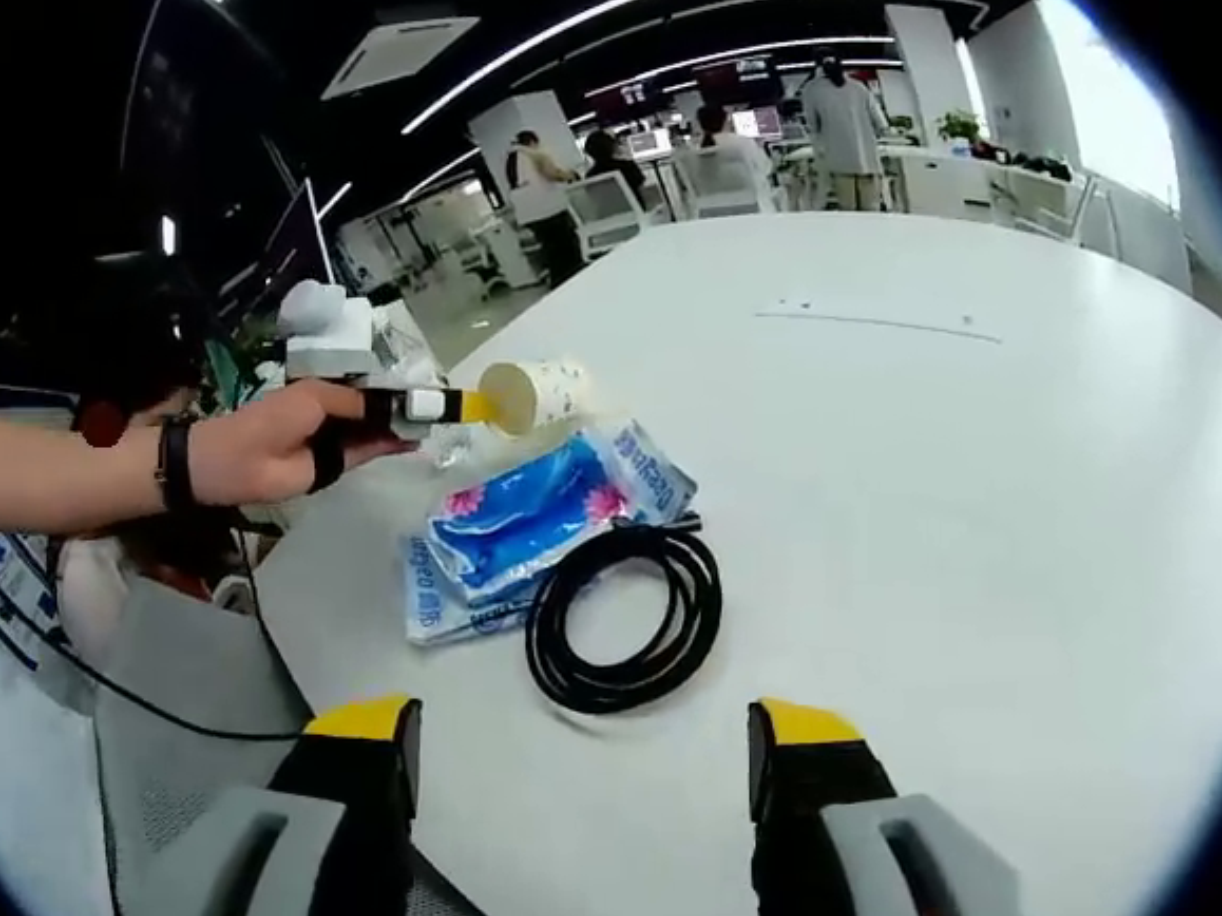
**Would you say the paper cup @ (535, 393) is wider than 7.9 cm? Answer yes or no.**
No.

